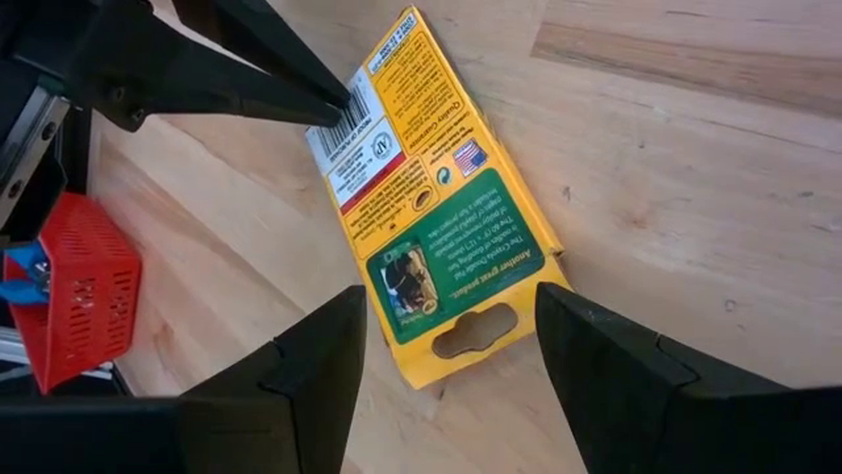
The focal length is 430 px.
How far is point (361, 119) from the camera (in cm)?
15.9
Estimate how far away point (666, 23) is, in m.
0.10
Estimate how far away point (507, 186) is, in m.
0.12
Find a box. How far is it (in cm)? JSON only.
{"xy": [454, 242], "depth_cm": 13.5}
